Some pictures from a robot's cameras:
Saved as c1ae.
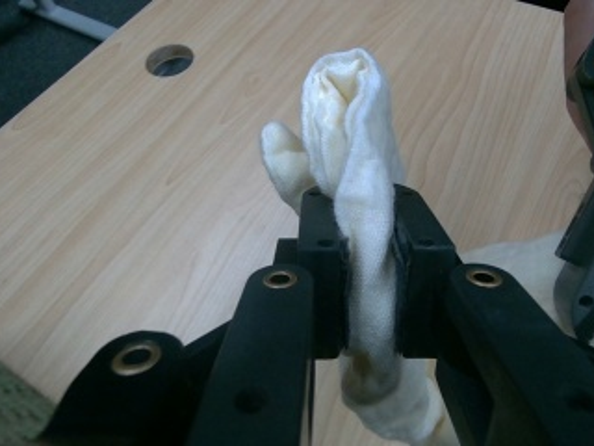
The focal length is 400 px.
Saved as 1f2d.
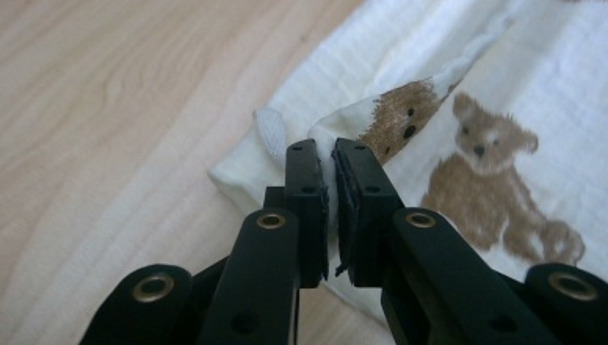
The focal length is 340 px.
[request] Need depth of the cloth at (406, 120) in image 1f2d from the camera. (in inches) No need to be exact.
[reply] About 5 inches.
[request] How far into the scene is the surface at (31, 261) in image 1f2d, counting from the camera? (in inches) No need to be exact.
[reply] About 5 inches.
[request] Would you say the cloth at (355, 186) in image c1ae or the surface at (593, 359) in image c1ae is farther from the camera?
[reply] The cloth at (355, 186) in image c1ae.
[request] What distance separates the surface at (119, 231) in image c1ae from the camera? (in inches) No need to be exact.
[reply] About 13 inches.
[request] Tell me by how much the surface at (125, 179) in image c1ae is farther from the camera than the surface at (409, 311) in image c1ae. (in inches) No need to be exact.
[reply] About 11 inches.
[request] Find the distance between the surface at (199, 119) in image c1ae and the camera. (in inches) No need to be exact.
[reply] About 15 inches.
